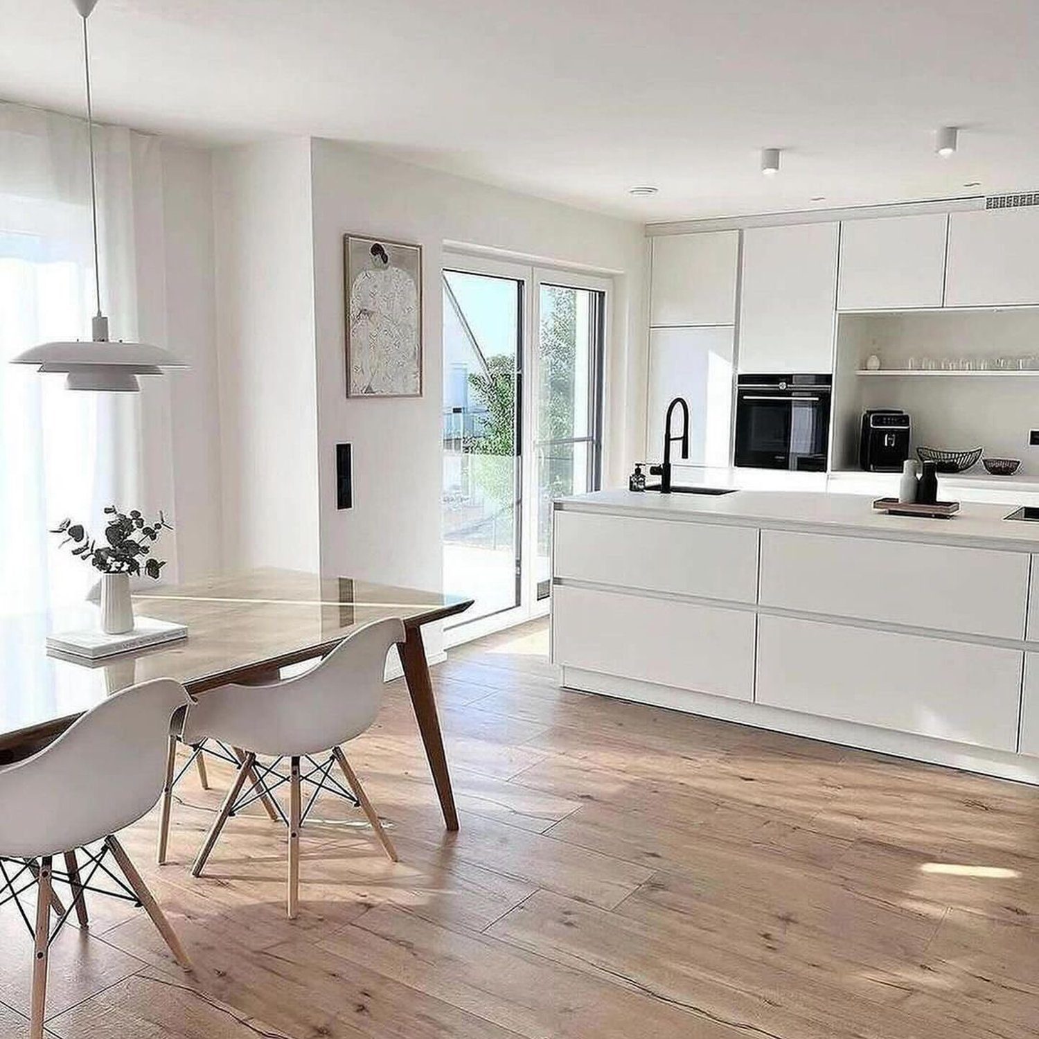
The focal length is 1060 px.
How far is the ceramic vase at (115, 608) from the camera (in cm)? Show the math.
Edge pixels: (117, 573), (117, 635)
Actual size: about 16.5 cm
Size in the image = 635 - 573 = 62 px
Distance from the camera = focal length * actual size / size in the image = 1060 * 16.5 / 62 = 282.1 cm
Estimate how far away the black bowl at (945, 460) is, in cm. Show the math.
Edge pixels: (916, 454), (982, 454)
Actual size: about 38.2 cm
Size in the image = 982 - 916 = 66 px
Distance from the camera = focal length * actual size / size in the image = 1060 * 38.2 / 66 = 613.5 cm
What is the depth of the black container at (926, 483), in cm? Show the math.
Edge pixels: (928, 460), (926, 505)
Actual size: about 18.1 cm
Size in the image = sqrt((928 - 926)^2 + (505 - 460)^2) = 45 px
Distance from the camera = focal length * actual size / size in the image = 1060 * 18.1 / 45 = 426.4 cm
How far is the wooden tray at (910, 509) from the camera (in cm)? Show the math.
Edge pixels: (872, 505), (958, 511)
Actual size: about 35.0 cm
Size in the image = sqrt((958 - 872)^2 + (511 - 505)^2) = 86 px
Distance from the camera = focal length * actual size / size in the image = 1060 * 35.0 / 86 = 431.4 cm
